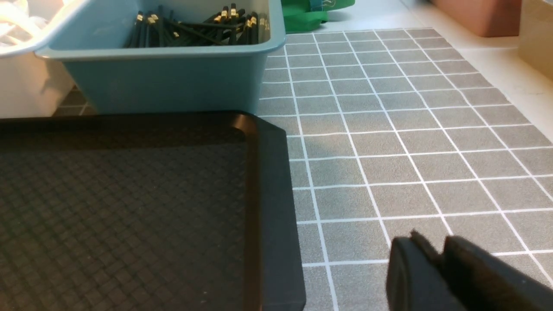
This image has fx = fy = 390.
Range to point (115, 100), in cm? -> ~37.7 cm
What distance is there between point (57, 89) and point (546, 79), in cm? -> ~54.4 cm
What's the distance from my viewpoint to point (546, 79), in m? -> ~0.461 m
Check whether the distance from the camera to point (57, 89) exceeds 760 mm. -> no
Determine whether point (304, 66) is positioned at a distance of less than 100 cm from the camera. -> yes
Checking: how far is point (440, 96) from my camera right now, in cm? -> ~43.6 cm
